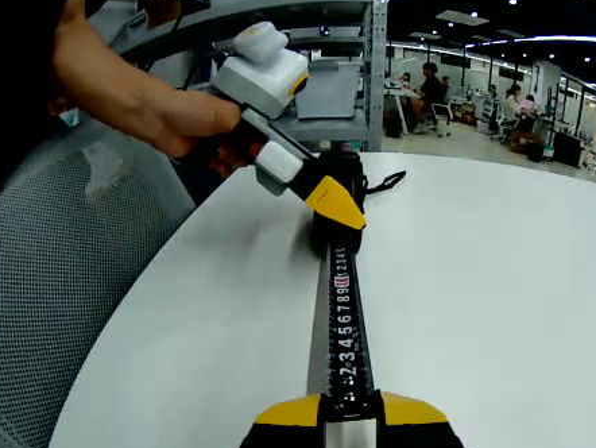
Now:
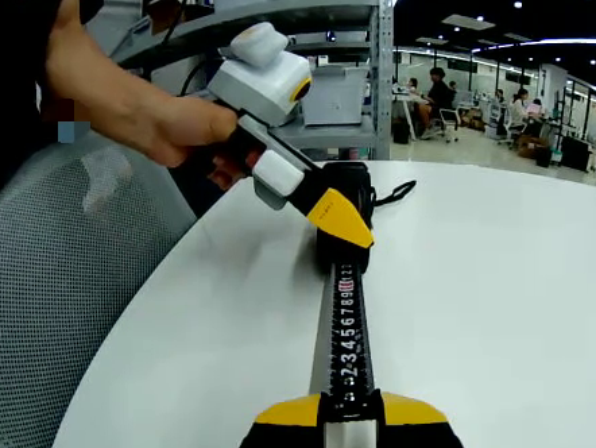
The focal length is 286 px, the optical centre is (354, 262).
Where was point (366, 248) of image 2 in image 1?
[358, 230]
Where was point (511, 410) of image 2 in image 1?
[500, 380]
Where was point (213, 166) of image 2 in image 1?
[216, 155]
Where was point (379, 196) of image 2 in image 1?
[371, 184]
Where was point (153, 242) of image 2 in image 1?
[152, 229]
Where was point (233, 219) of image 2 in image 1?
[233, 204]
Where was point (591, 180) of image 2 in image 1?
[583, 175]
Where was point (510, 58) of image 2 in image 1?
[503, 54]
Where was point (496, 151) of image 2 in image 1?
[488, 146]
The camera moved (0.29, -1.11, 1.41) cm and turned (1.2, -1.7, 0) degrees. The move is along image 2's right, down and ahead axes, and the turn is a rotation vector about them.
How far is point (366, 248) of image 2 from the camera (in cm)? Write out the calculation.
Same point in image 1: (358, 230)
Lens distortion: small
With the camera's turn undone = (358, 230) rotated by (-1.2, 1.7, 0) degrees = (366, 236)
Parallax in y = 236 - 248 = -12 px
Pixels from centre = 236 - 262 = -26 px
Depth = (focal length * move down - pixels from centre * move ahead) / parallax = (286 * (-1.11) - (-26) * 1.41) / (-12) = (-317.46 - (-36.66)) / (-12) = -280.8 / (-12) = 23.4 cm
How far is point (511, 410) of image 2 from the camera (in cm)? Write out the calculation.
Same point in image 1: (500, 380)
Lens distortion: too large to triangulate
Depth ~ 14.1 cm
